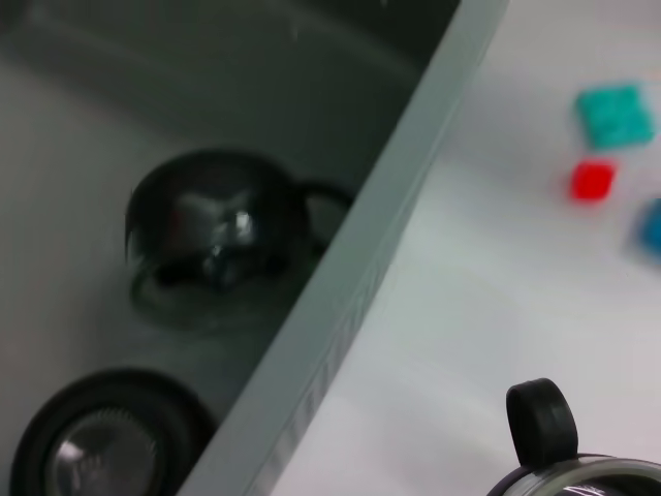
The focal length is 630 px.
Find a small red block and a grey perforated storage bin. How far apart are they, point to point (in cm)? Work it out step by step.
Small red block: pixel (593, 176), depth: about 31.4 cm
Grey perforated storage bin: pixel (343, 90), depth: about 34.4 cm
Difference across the image: about 13.3 cm
Depth difference = 34.4 - 31.4 = 3.0 cm
Distance = sqrt(difference across the image^2 + depth difference^2) = sqrt(13.3^2 + 3.0^2) = 13.6 cm
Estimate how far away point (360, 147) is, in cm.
33.1
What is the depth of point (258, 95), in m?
0.34
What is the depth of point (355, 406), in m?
0.28
